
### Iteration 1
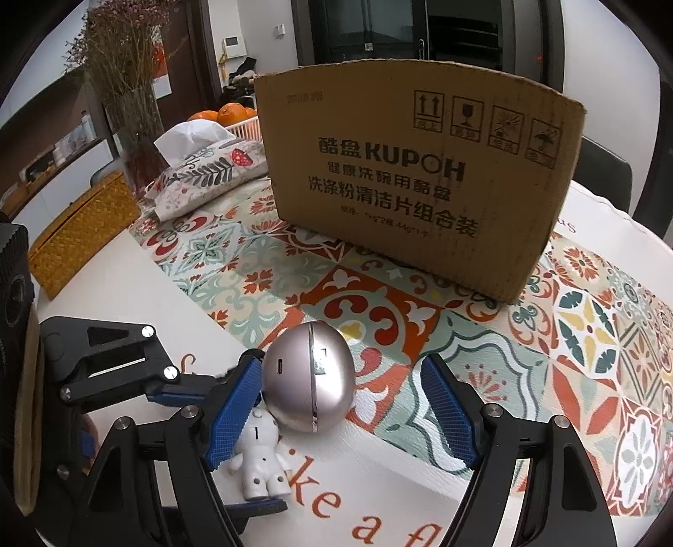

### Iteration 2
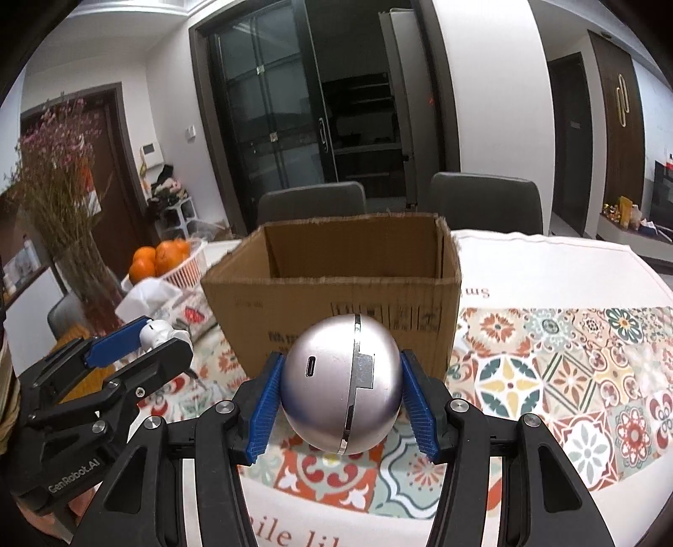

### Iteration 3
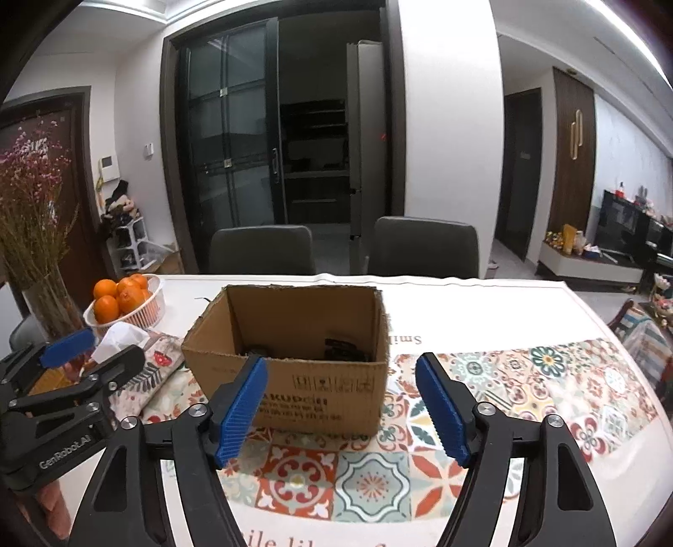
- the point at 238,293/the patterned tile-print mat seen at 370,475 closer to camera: the patterned tile-print mat seen at 370,475
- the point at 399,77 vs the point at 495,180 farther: the point at 495,180
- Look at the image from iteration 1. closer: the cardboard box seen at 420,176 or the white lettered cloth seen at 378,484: the white lettered cloth
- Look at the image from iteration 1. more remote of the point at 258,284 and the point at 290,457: the point at 258,284
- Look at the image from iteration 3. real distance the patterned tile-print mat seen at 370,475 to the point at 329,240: 283.9 cm
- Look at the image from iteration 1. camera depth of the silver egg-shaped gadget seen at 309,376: 11.9 cm
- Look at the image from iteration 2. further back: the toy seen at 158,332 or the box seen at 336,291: the box
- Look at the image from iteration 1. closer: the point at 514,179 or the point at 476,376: the point at 514,179
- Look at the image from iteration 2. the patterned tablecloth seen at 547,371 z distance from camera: 23.1 cm
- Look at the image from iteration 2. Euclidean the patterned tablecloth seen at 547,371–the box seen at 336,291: 27.8 cm
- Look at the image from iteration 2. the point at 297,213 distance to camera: 75.7 cm
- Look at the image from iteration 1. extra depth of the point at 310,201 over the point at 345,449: 9.2 cm
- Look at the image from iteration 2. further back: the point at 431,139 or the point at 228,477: the point at 431,139
